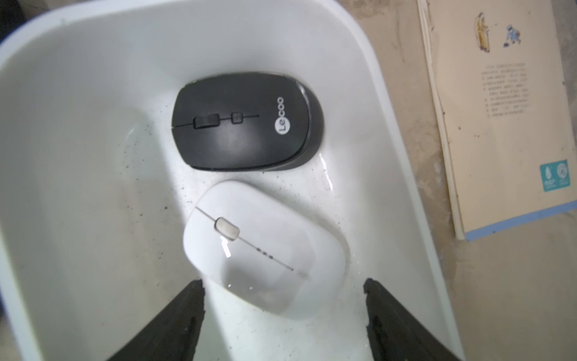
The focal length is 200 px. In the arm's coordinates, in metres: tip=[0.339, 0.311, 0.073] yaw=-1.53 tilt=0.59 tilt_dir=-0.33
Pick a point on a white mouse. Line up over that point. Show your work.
White mouse: pixel (275, 258)
Spot straight below the gripper: (274, 270)
Gap right in the picture ~ 0.001 m
Gap up in the picture ~ 0.006 m
Picture right, in the arm's axes = (cos(yaw), sin(yaw)) = (cos(-1.53), sin(-1.53)) = (0.041, -0.999)
Picture up, in the arm's axes = (-sin(yaw), cos(yaw)) = (0.999, 0.041)
Move = gap right * picture right + gap up * picture up = 0.001 * (0.041, -0.999) + 0.006 * (0.999, 0.041) = (0.006, -0.001) m
Target = tip + move = (0.339, 0.311) + (0.006, -0.001) = (0.345, 0.310) m
Length of the move = sqrt(0.006**2 + (-0.001)**2) = 0.006 m
Lined up before moving (within 0.02 m)? 0.006 < 0.02, so yes
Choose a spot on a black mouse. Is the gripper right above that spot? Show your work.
Black mouse: pixel (249, 123)
Spot straight below the gripper: (274, 270)
Gap right in the picture ~ -0.017 m
Gap up in the picture ~ 0.084 m
Picture right, in the arm's axes = (cos(yaw), sin(yaw)) = (cos(-1.53), sin(-1.53)) = (0.041, -0.999)
Picture up, in the arm's axes = (-sin(yaw), cos(yaw)) = (0.999, 0.041)
Move = gap right * picture right + gap up * picture up = -0.017 * (0.041, -0.999) + 0.084 * (0.999, 0.041) = (0.083, 0.020) m
Target = tip + move = (0.339, 0.311) + (0.083, 0.020) = (0.422, 0.331) m
Length of the move = sqrt(0.083**2 + 0.020**2) = 0.085 m
Lined up (within 0.02 m)? 0.085 >= 0.02, so no
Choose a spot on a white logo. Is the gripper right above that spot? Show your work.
White logo: pixel (281, 124)
Spot straight below the gripper: (274, 270)
Gap right in the picture ~ 0.002 m
Gap up in the picture ~ 0.083 m
Picture right, in the arm's axes = (cos(yaw), sin(yaw)) = (cos(-1.53), sin(-1.53)) = (0.041, -0.999)
Picture up, in the arm's axes = (-sin(yaw), cos(yaw)) = (0.999, 0.041)
Move = gap right * picture right + gap up * picture up = 0.002 * (0.041, -0.999) + 0.083 * (0.999, 0.041) = (0.083, 0.001) m
Target = tip + move = (0.339, 0.311) + (0.083, 0.001) = (0.422, 0.312) m
Length of the move = sqrt(0.083**2 + 0.001**2) = 0.083 m
Lined up (within 0.02 m)? 0.083 >= 0.02, so no
